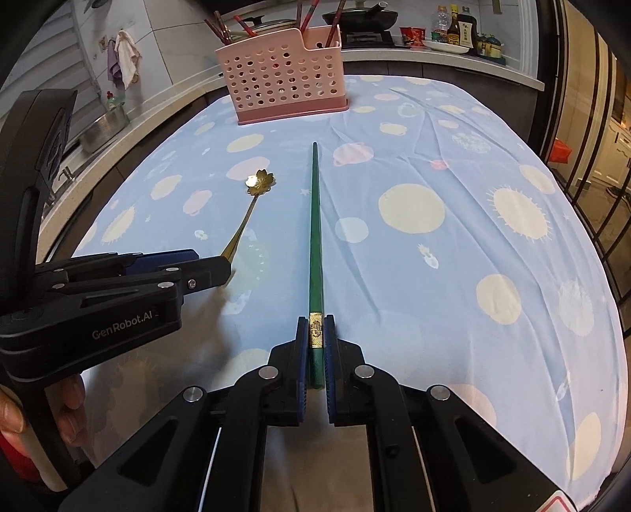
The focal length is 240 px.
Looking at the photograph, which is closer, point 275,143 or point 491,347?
point 491,347

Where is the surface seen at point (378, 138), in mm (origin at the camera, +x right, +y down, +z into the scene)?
(69, -141, 241)

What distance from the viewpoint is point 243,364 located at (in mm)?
122

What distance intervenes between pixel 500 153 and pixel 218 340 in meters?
0.34

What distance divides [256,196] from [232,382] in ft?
0.51

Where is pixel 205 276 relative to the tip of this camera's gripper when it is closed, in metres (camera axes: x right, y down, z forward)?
(-0.065, -0.030, 0.002)

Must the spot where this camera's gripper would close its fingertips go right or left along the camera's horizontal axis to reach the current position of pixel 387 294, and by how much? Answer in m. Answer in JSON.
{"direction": "right", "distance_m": 0.038}

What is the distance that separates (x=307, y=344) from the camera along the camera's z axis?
9.9 centimetres

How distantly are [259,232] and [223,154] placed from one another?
0.581ft

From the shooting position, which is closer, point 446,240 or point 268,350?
point 268,350

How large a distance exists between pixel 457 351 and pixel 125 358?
218 mm

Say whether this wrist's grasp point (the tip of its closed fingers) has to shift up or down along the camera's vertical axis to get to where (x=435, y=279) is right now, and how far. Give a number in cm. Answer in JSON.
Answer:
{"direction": "up", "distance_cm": 2.8}

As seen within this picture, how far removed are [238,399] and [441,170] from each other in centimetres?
22.9

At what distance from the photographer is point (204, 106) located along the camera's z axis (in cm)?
72.9

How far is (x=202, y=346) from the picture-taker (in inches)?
5.17

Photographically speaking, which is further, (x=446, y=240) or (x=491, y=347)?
(x=446, y=240)

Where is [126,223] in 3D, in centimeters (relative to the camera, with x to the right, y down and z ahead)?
(-24.1, -5.3, 23.8)

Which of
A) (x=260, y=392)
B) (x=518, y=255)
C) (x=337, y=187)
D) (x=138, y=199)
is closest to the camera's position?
(x=260, y=392)

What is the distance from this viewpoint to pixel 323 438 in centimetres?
9.4

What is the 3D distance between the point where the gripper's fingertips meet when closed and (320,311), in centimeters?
1.2

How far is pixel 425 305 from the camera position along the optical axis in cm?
12.6

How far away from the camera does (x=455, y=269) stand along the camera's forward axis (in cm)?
13.5

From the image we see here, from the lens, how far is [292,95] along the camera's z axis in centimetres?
30.1

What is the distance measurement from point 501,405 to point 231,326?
6.28 inches

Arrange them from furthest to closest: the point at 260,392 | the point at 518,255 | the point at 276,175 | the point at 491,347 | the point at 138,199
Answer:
the point at 138,199, the point at 276,175, the point at 518,255, the point at 491,347, the point at 260,392

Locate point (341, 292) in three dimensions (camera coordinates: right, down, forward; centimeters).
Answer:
(1.4, 1.6, 14.0)

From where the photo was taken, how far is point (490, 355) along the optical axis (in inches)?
3.93
